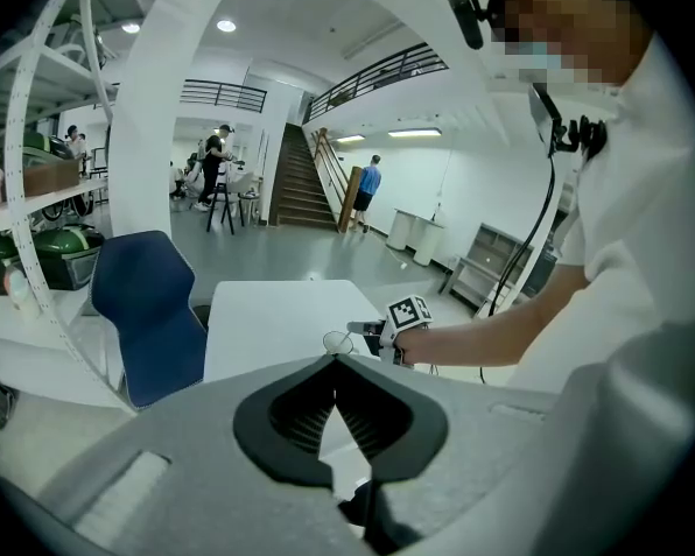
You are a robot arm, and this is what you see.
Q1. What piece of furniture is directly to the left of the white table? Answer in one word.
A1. Chair

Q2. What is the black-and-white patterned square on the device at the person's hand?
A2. A fiducial marker

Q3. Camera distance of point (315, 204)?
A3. 11.4 feet

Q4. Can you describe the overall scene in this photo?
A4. A wide-angle view from a gripper shows a bright indoor space with white walls, a white table and shelving on the left. A person in a white top reaches in from the right with a device on the hand that carries a black-and-white marker. Other people are in the background, near a staircase and an upper level with dark railings.

